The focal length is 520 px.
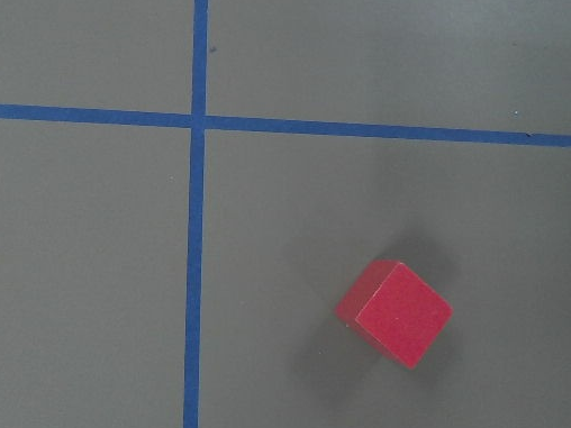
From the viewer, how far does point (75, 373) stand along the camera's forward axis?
35.2 cm

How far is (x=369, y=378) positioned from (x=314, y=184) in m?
0.148

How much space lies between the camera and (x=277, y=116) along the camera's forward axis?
39.0cm

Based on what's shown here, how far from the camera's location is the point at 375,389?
39.1 centimetres

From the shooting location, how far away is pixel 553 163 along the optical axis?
43.3 centimetres

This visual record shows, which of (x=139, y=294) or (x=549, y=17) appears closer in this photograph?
(x=139, y=294)

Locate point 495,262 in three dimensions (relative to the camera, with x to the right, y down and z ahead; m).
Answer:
(0.165, 0.038, 0.416)

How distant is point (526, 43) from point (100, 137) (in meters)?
0.352

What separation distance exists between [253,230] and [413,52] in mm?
192

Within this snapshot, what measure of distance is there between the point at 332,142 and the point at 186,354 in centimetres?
18.8

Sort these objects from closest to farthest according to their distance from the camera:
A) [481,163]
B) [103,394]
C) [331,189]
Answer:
[103,394]
[331,189]
[481,163]

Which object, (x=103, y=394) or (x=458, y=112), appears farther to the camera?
(x=458, y=112)

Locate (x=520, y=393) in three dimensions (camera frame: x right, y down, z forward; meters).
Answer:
(0.182, 0.139, 0.413)

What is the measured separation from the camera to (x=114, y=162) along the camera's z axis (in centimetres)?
36.5

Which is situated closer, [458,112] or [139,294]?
[139,294]

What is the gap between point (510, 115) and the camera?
42.8 cm

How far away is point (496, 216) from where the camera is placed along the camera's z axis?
41.9 cm

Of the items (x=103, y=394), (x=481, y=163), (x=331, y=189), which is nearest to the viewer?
(x=103, y=394)

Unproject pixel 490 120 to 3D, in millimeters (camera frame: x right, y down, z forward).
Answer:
(166, -76, 424)

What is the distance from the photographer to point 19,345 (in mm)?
346

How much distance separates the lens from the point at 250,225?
381 millimetres

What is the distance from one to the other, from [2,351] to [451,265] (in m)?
0.326

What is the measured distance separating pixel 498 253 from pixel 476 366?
0.294ft
